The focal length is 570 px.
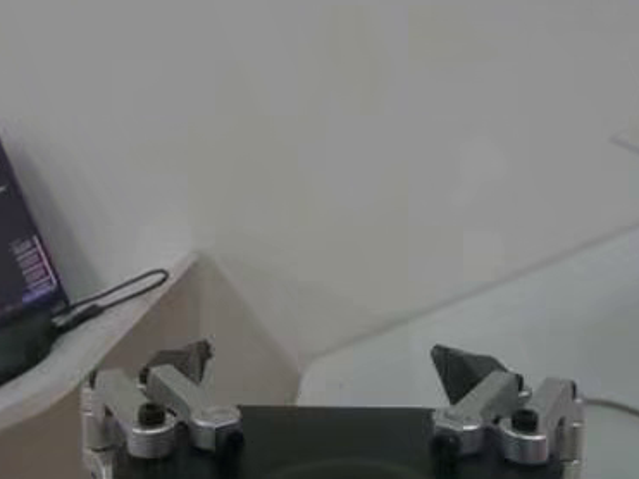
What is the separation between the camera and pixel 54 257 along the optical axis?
757 mm

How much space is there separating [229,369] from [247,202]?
23.4 centimetres

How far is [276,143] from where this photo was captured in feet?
2.228

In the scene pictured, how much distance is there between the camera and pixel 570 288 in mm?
606

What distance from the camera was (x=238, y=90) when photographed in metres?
0.667

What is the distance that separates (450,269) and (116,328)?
15.37 inches

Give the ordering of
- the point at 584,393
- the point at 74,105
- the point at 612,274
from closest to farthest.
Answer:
1. the point at 584,393
2. the point at 612,274
3. the point at 74,105

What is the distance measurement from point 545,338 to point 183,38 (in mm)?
513

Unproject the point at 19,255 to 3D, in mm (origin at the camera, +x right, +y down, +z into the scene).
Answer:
(-387, 21, 717)

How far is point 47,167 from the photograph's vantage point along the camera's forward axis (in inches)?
28.54

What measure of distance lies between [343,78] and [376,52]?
47 mm

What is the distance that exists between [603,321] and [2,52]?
0.750m

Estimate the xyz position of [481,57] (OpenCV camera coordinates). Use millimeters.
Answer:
(179, -201, 624)

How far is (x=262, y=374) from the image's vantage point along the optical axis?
30.24 inches

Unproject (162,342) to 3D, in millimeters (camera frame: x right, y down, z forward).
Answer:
(-214, 139, 771)

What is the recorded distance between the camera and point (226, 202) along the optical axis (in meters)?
0.707

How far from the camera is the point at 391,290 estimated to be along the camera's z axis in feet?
2.336

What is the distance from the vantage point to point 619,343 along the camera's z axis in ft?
1.611

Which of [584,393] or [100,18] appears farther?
[100,18]

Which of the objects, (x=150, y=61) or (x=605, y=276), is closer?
(x=605, y=276)

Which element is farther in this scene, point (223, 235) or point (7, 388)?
point (223, 235)

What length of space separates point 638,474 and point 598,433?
0.156 ft

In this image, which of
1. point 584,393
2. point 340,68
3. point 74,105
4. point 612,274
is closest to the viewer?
point 584,393
